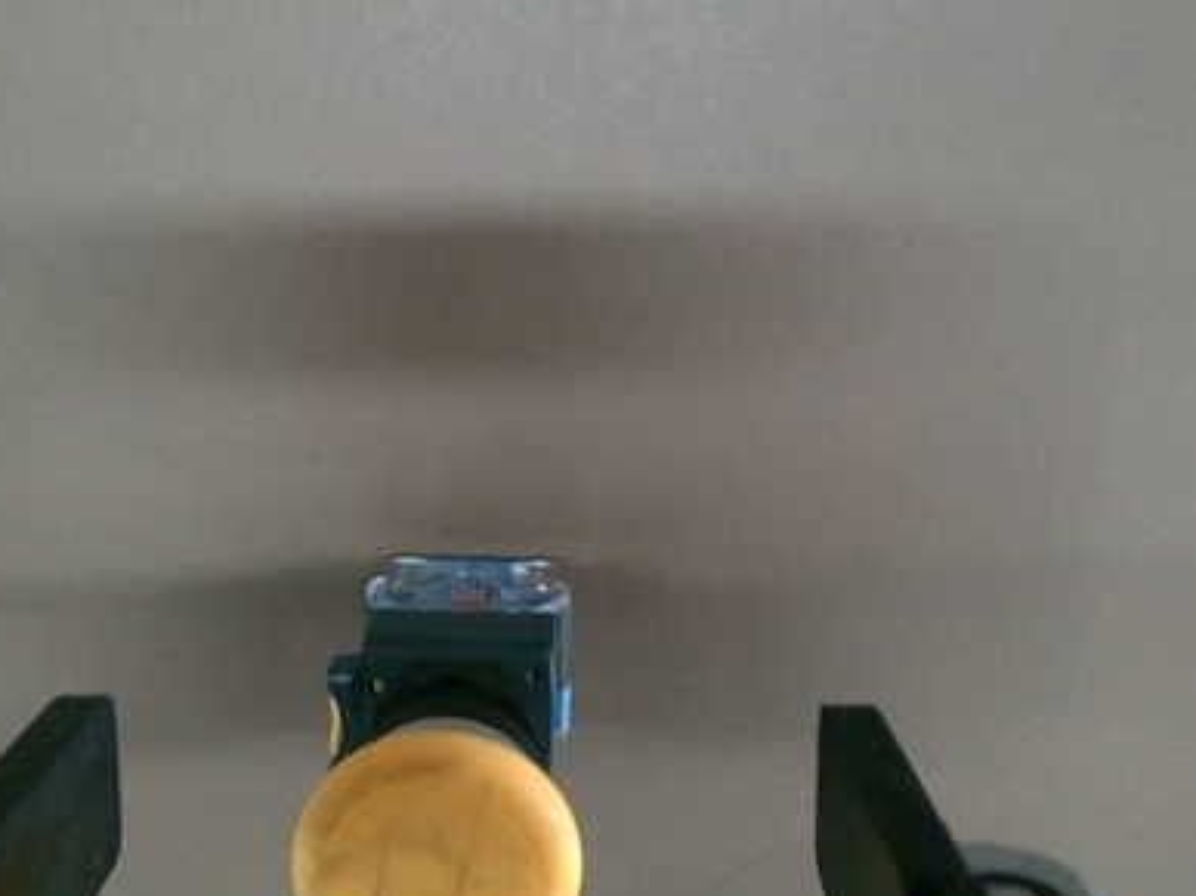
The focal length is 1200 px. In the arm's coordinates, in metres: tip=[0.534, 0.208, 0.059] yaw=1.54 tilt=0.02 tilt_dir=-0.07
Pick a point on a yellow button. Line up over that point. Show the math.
Yellow button: at (437, 869)
Where the gripper would land: (479, 736)
Gap right in the image ≈ -0.005 m
Gap up in the image ≈ -0.014 m
Image right, in the arm's axes = (cos(yaw), sin(yaw)) = (cos(1.54), sin(1.54)) = (0.031, 1.000)
Image up, in the arm's axes = (-sin(yaw), cos(yaw)) = (-1.000, 0.031)
Move = gap right × image right + gap up × image up = -0.005 × (0.031, 1.000) + (-0.014) × (-1.000, 0.031) = (0.014, -0.005) m
Target = tip + move = (0.534, 0.208) + (0.014, -0.005) = (0.548, 0.203) m
Length of the move = √(0.014² + (-0.005)²) = 0.015 m
Lined up before the move (within 0.02 m)? 0.015 < 0.02, so yes
